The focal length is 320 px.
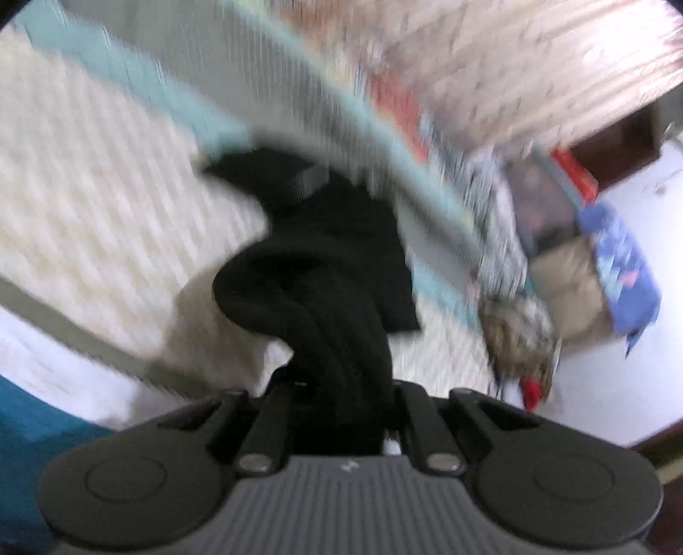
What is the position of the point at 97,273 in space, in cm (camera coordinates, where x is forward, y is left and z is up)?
(16.9, 17.5, 1.4)

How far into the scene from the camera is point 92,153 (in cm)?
18.7

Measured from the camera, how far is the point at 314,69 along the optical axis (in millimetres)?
467

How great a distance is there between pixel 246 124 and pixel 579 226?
3.786 ft

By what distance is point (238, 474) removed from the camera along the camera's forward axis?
55mm

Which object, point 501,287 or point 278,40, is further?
point 501,287

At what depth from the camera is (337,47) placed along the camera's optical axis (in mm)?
693

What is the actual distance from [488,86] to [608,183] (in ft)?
4.16

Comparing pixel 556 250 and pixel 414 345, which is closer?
pixel 414 345

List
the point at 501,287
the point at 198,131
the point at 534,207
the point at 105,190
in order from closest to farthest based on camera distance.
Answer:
the point at 105,190 < the point at 198,131 < the point at 501,287 < the point at 534,207

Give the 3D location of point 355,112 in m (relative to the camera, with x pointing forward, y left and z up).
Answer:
(0.543, -0.012, 0.348)

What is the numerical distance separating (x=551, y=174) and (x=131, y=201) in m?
1.52

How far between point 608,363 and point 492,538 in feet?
6.31

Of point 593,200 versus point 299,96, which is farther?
point 593,200

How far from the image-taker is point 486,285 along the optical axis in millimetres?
922

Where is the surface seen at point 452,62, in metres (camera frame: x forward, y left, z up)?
(1.021, -0.429, 0.959)

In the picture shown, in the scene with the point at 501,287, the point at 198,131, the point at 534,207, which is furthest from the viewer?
the point at 534,207

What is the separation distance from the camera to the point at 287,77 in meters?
0.45

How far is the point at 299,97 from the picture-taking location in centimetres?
47.7

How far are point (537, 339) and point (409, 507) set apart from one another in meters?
0.81

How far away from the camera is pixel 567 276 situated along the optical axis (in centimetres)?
91.9

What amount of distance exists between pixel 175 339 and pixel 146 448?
0.17 m

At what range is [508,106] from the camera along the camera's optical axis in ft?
3.84
